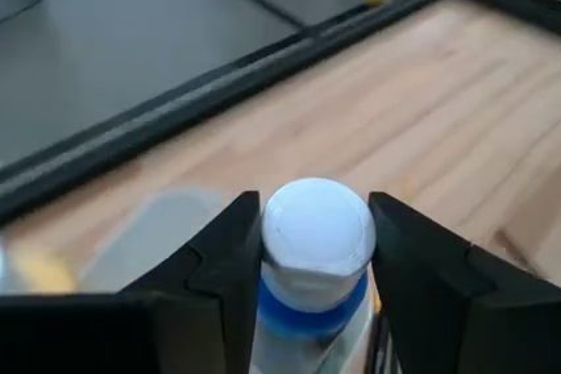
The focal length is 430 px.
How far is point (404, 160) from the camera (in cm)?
37.9
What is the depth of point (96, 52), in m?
1.99
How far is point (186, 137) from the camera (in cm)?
39.9
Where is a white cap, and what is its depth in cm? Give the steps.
Position in the image: (319, 233)
Endpoints: (318, 178), (318, 311)
Size in pixels = 311 − 178 = 133 px
Physical size ≈ 3.2 cm
Distance from the camera = focal length × physical size ÷ size in pixels = 430 × 3.2 ÷ 133 = 10.3 cm
